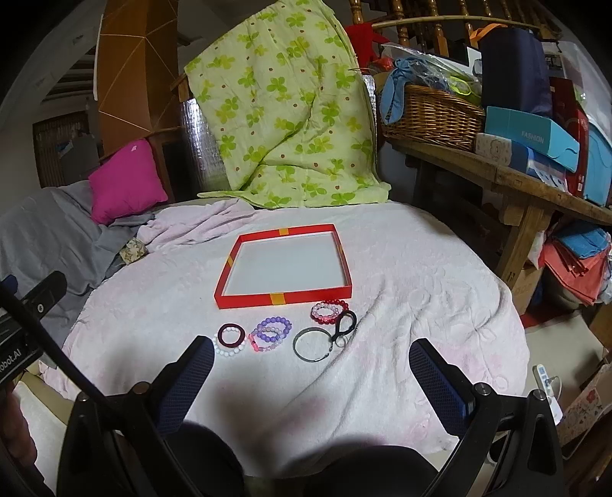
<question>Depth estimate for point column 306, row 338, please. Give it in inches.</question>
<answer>It's 14.5 in away.</answer>
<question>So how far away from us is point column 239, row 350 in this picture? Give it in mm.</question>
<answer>Around 358 mm.</answer>
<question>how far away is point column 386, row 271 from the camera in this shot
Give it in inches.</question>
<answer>It's about 19.7 in away.</answer>
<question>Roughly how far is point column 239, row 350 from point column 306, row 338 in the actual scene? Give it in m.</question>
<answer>About 0.114 m apart.</answer>
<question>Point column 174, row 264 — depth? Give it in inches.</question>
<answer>It's about 24.0 in away.</answer>
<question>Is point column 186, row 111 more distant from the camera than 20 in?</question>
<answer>Yes.</answer>
